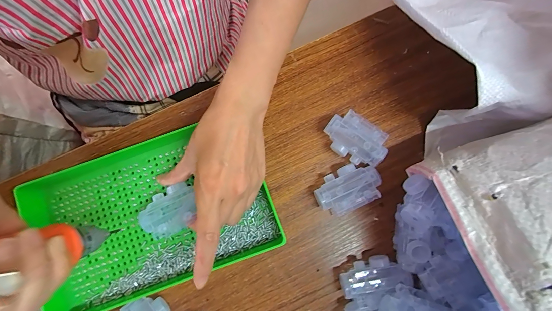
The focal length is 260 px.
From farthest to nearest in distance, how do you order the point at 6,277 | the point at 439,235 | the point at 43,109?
the point at 43,109 > the point at 439,235 > the point at 6,277

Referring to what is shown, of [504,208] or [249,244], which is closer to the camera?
[504,208]

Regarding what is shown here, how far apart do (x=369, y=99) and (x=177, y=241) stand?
10.89 inches

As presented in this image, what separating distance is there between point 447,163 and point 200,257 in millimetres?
217

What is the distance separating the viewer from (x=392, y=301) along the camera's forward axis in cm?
24.1

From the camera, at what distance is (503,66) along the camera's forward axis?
21.2 cm

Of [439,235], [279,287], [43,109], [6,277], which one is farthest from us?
[43,109]

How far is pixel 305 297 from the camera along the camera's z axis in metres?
0.286

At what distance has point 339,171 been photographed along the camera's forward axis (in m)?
0.292

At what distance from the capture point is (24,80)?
1.433ft

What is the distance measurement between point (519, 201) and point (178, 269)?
301mm

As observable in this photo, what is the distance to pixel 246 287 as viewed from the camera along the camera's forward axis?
29.0 centimetres

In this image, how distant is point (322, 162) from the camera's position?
12.12 inches

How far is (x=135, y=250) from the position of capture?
28.4cm

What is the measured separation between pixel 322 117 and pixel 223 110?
13.2 cm

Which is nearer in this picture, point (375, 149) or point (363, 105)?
point (375, 149)

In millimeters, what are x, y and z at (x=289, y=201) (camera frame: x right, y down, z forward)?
(15, 54, 302)

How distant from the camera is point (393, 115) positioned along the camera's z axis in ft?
1.018

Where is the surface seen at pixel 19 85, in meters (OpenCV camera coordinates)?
(-0.415, -0.113, 0.422)

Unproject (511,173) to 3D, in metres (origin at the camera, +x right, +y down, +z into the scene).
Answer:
(0.173, 0.013, 0.192)

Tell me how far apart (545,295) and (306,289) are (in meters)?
0.194

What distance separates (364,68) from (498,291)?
9.75 inches

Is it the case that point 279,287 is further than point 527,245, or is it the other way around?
point 279,287
